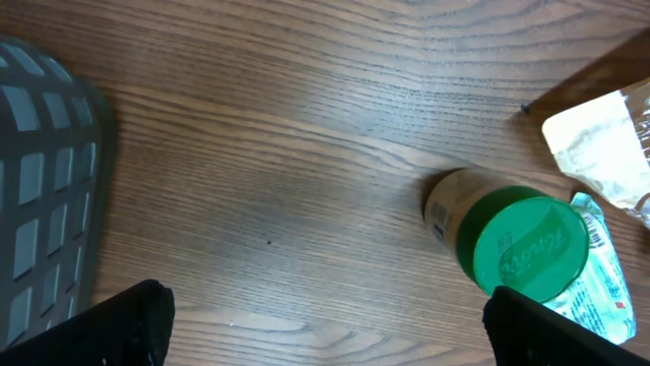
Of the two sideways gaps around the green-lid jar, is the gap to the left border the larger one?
yes
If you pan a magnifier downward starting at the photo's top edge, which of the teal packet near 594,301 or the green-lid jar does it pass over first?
the green-lid jar
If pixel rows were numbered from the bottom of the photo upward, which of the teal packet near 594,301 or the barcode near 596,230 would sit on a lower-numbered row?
the teal packet
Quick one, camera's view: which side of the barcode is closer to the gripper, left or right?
left
